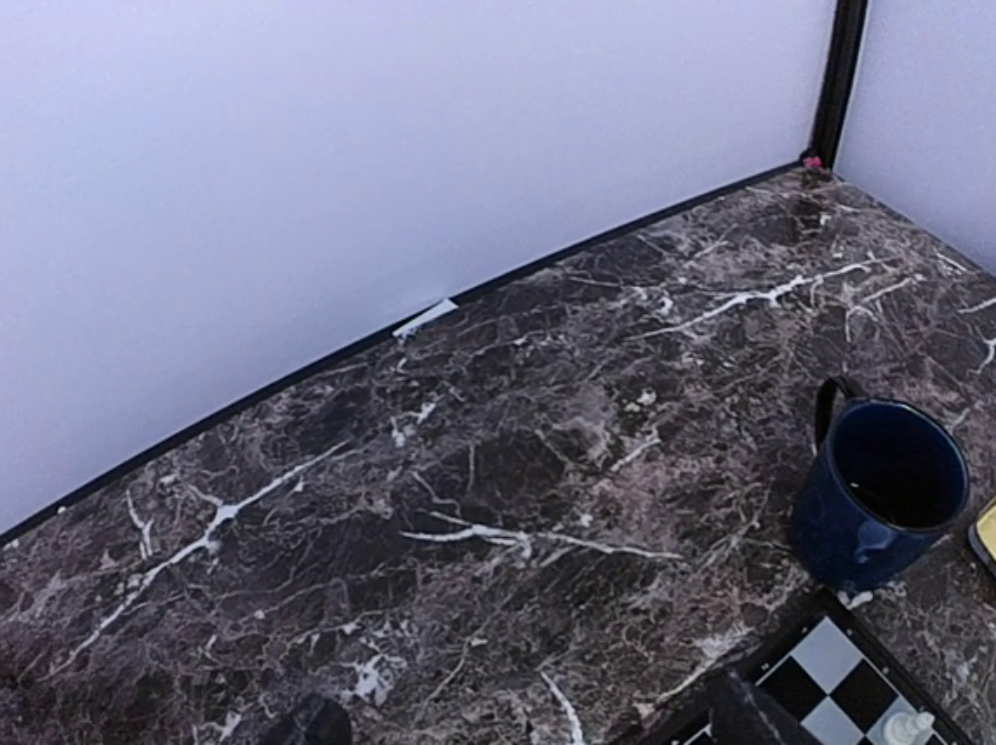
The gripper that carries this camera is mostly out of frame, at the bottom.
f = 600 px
left-right and up-down from the gripper axis to the white pawn at (906,726) (centimetres; count right and up as positive)	[20, -16]
distance, fingertips to the chessboard at (824,669) (centimetres)	25
the white pawn at (906,726) depth estimate (centimetres)	24
